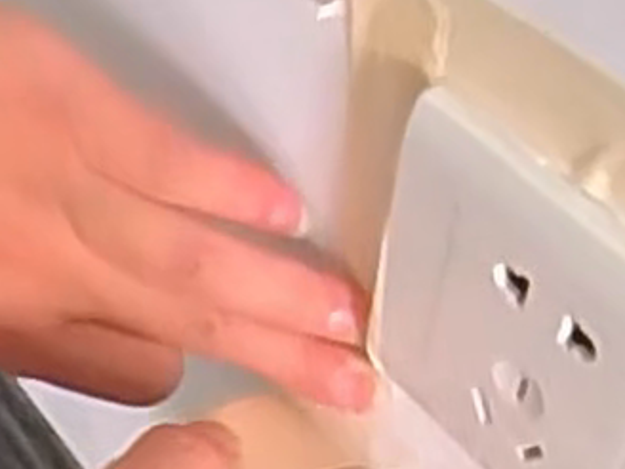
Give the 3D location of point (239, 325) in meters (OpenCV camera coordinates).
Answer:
(-0.017, 0.021, 0.334)

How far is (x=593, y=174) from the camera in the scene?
0.856ft

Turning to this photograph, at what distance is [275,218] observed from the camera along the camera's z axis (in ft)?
1.082

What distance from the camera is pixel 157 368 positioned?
13.21 inches

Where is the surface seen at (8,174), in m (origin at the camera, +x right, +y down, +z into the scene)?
(-0.066, -0.013, 0.307)

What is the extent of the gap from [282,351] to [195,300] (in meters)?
0.029

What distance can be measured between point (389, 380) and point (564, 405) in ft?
0.201

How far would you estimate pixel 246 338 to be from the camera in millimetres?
338

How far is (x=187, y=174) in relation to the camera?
1.047 ft

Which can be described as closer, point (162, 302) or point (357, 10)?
point (357, 10)

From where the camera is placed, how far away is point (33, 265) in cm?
31.5

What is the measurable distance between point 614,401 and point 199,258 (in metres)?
0.093

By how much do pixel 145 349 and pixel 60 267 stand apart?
0.031m

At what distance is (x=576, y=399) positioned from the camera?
283 millimetres

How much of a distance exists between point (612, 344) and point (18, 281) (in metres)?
0.129

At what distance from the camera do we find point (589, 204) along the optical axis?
0.264m

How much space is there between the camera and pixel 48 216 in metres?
0.310

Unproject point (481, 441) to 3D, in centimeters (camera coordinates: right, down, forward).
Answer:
(3.6, 4.5, 31.8)

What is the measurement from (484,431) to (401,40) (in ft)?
0.279
